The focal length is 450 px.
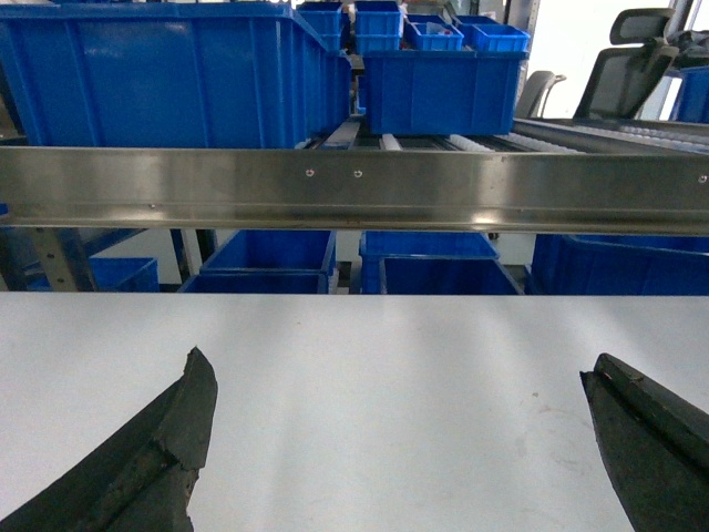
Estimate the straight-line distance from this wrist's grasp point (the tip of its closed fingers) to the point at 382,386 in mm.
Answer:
359

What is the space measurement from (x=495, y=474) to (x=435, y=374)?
0.122 meters

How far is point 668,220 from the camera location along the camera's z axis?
1.851ft

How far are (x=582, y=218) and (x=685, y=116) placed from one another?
1.027m

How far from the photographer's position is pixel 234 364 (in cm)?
47.3

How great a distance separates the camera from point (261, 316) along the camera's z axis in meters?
0.544

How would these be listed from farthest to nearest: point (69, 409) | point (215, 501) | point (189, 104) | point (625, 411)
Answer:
point (189, 104) > point (69, 409) > point (215, 501) > point (625, 411)

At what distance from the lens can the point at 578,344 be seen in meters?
0.512

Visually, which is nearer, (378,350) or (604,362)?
(604,362)

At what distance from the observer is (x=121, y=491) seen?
72mm

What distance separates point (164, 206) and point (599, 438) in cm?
55.8

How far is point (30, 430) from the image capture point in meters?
0.399

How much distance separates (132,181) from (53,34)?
167mm

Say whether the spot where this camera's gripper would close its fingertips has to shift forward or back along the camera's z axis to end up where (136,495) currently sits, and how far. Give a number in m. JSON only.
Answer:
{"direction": "back", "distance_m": 0.025}

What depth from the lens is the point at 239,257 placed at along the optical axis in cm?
148.3

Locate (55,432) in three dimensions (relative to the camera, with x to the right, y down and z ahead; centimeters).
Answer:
(-27.6, 14.1, 39.7)

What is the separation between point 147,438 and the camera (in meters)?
0.077

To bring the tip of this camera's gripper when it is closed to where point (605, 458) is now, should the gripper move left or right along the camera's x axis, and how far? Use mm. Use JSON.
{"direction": "right", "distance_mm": 41}

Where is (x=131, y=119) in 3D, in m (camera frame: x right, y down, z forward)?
(-0.273, -0.184, 0.520)

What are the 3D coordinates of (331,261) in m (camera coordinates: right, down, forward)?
(-0.097, -0.044, 1.312)

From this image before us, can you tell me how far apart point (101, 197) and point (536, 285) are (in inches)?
36.13

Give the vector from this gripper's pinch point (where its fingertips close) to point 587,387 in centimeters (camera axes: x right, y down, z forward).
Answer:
(4.4, 0.4, 0.5)

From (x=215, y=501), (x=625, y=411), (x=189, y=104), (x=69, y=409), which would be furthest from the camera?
(x=189, y=104)

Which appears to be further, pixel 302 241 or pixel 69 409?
pixel 302 241

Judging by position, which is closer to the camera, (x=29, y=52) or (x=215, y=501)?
(x=215, y=501)

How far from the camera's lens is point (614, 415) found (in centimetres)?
8.7

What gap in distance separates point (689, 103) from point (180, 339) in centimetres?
147.1
